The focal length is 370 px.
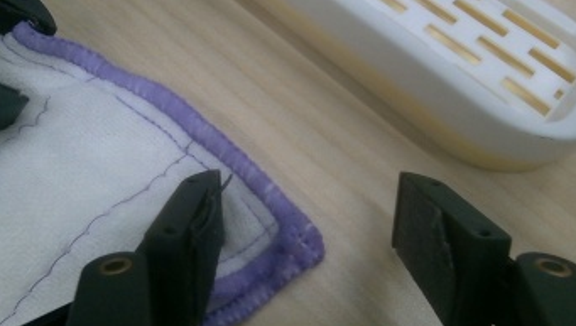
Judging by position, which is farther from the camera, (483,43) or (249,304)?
(483,43)

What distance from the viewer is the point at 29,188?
0.296 feet

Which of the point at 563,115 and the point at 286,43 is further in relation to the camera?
the point at 286,43

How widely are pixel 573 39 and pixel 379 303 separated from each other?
114mm

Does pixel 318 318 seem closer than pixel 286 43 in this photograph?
Yes

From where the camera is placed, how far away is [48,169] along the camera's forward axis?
93mm

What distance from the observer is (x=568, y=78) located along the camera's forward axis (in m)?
0.128

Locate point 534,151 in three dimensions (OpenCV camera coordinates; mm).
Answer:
(73, -3, 111)

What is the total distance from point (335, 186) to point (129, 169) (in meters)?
0.063

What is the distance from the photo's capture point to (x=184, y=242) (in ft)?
0.215

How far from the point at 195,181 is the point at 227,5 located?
0.091 meters

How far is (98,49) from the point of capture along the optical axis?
13.6 centimetres

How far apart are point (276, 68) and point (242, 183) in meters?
0.054

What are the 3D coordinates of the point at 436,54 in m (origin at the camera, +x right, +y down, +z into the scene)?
(0.044, -0.032, 0.113)

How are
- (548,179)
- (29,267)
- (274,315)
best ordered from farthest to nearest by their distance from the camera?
(548,179) > (274,315) > (29,267)

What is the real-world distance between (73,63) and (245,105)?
5.5cm

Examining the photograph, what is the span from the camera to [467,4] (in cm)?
13.9

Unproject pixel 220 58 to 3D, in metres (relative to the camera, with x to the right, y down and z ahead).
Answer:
(-0.025, -0.039, 0.138)

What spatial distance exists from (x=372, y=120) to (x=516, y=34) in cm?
6.0

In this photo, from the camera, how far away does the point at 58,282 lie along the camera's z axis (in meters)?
0.082

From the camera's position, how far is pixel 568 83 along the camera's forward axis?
12.7 cm

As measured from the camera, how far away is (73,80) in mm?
104

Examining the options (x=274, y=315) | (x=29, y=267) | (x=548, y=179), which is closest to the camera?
(x=29, y=267)
